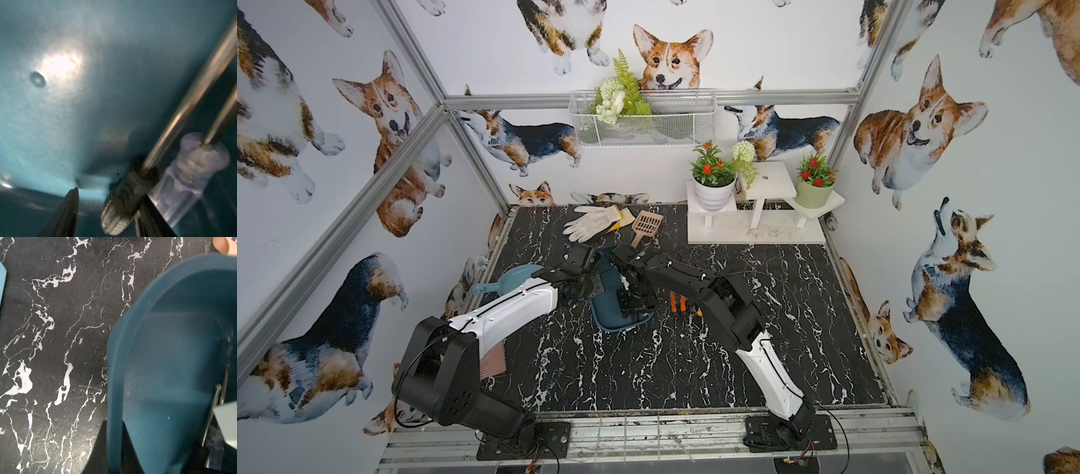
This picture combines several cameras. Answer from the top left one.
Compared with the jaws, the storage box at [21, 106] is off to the left.
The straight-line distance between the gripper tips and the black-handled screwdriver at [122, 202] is 19 mm.
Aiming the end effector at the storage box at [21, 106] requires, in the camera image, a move up.
